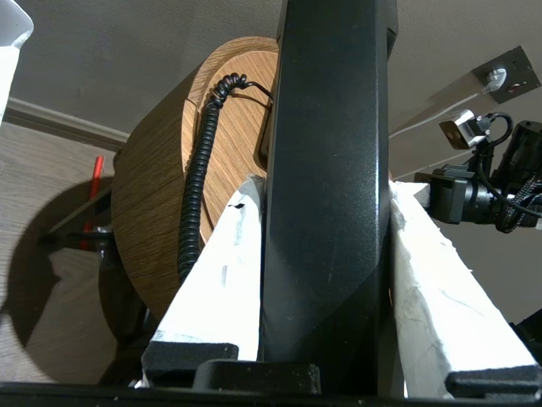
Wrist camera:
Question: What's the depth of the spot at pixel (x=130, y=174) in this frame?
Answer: 15.4 inches

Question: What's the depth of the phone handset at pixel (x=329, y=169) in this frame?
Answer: 3.9 inches

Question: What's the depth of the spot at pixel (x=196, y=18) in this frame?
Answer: 21.7 inches

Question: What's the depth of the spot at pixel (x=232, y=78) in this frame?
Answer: 15.6 inches

